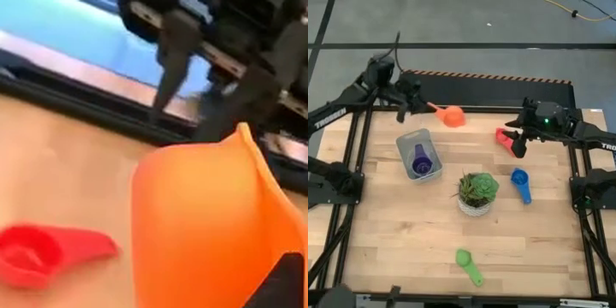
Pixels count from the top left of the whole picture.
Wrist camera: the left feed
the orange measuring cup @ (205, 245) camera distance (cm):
14
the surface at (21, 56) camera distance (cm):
75
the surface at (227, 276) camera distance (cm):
13
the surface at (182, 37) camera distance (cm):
37
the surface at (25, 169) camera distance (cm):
58
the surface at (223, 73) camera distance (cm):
39
